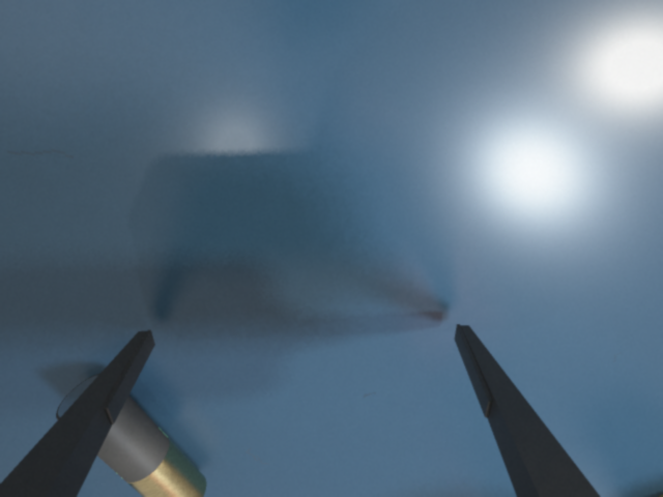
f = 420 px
how far away is point (x=600, y=396) from the camera in this shot
In cm, please.
Answer: 17.6 centimetres
What distance separates point (x=244, y=214) from the camera in cm?
Answer: 13.1 centimetres
Given 20 centimetres, is point (x=489, y=320) nearer the camera than that? Return a boolean.
Answer: true
What's the range from the camera to the battery at pixel (x=143, y=452) in cm?
Answer: 16.1 centimetres
From the camera, how far is point (x=398, y=215) in cm?
Answer: 13.2 centimetres
what depth is point (x=477, y=49) at
In cm, please.
Answer: 10.9 centimetres
